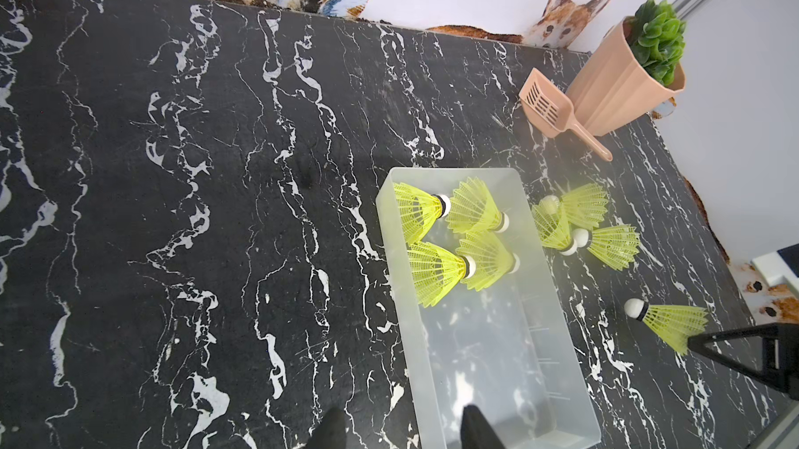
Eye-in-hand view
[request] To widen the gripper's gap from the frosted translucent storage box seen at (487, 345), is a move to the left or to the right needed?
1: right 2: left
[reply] 2: left
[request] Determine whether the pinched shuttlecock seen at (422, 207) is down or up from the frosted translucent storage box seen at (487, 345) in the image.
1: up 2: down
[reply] 1: up
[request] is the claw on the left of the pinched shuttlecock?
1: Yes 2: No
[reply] 1: Yes
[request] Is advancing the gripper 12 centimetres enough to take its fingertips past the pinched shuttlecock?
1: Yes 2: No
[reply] 2: No
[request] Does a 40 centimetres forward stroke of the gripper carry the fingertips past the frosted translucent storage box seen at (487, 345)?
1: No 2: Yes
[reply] 2: Yes
